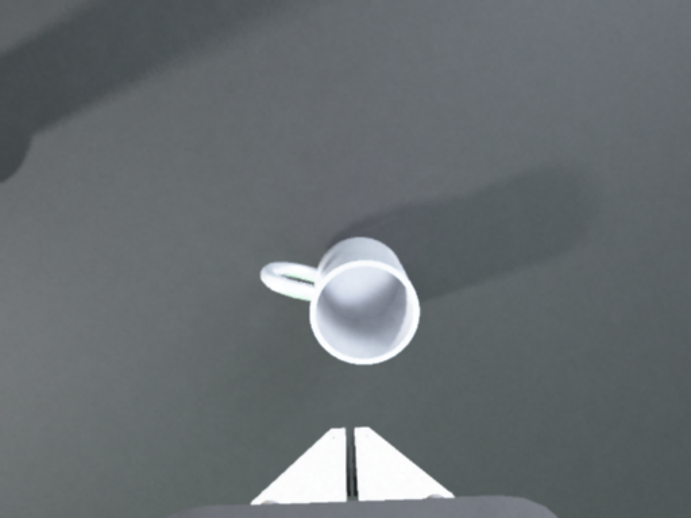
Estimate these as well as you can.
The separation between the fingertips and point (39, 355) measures thirteen inches.
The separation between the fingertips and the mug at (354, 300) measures eight inches.
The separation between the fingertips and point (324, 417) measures ten inches.
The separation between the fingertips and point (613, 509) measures fifteen inches.
